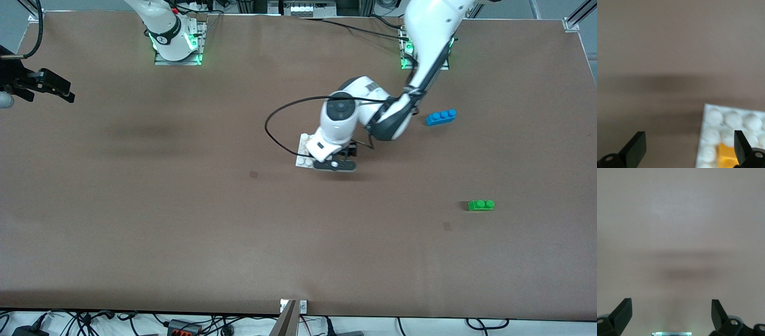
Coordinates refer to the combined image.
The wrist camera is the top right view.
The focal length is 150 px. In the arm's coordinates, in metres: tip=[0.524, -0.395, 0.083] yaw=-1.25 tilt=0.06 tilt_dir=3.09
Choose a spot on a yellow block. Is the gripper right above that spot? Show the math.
Yellow block: at (727, 156)
Going straight down, the gripper lands at: (695, 105)
Gap right in the picture ≈ 0.050 m
Gap up in the picture ≈ -0.072 m
Picture right, in the arm's axes = (cos(yaw), sin(yaw)) = (cos(-1.25), sin(-1.25)) = (0.315, -0.949)
Picture up, in the arm's axes = (-sin(yaw), cos(yaw)) = (0.949, 0.315)
Move = gap right × picture right + gap up × picture up = 0.050 × (0.315, -0.949) + (-0.072) × (0.949, 0.315) = (-0.053, -0.070) m
Target = tip + move = (0.524, -0.395) + (-0.053, -0.070) = (0.471, -0.465) m
Length of the move = √((-0.053)² + (-0.070)²) = 0.088 m
Lined up (within 0.02 m)? 0.088 ≥ 0.02, so no
